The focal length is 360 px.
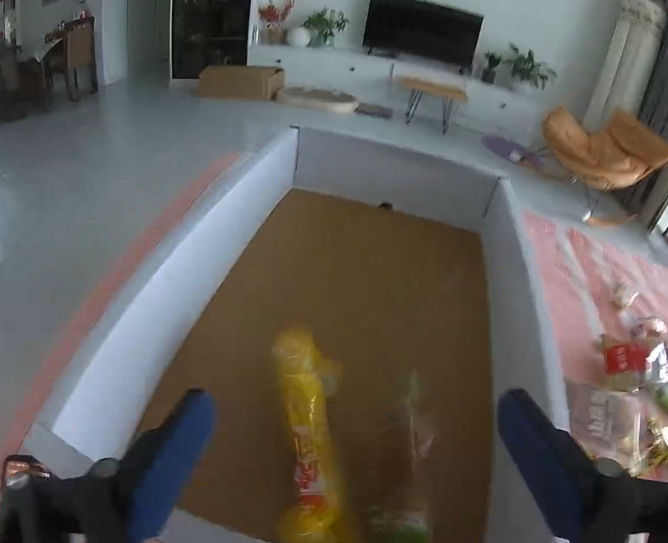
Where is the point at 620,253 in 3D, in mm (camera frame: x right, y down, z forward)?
(571, -46, 549)

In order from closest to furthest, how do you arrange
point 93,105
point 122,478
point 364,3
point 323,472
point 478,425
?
1. point 122,478
2. point 323,472
3. point 478,425
4. point 364,3
5. point 93,105

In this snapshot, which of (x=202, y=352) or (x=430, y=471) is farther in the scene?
(x=202, y=352)

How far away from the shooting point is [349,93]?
2.482 meters

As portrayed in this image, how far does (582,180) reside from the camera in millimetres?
1541

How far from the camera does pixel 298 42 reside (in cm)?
239.7

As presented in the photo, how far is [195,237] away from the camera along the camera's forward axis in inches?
12.17

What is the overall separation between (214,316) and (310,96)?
2429 millimetres

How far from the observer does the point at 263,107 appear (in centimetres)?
233.4

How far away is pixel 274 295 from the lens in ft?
1.245

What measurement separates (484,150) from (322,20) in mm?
1592

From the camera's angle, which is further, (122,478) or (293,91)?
(293,91)

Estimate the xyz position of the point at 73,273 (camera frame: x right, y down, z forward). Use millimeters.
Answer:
(-1015, -10, 1122)

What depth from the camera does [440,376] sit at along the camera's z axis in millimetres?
325

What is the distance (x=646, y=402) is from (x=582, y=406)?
0.443ft

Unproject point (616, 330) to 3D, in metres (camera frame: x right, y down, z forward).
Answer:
(0.410, 0.080, 0.396)

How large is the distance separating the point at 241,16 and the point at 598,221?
2.964 meters

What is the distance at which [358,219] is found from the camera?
49.9 centimetres

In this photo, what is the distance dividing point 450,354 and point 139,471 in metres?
0.328

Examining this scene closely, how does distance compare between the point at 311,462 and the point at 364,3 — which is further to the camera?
the point at 364,3

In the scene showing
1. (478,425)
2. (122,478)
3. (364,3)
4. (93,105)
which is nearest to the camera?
(122,478)

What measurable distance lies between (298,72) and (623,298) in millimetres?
2691

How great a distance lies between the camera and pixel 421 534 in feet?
0.695
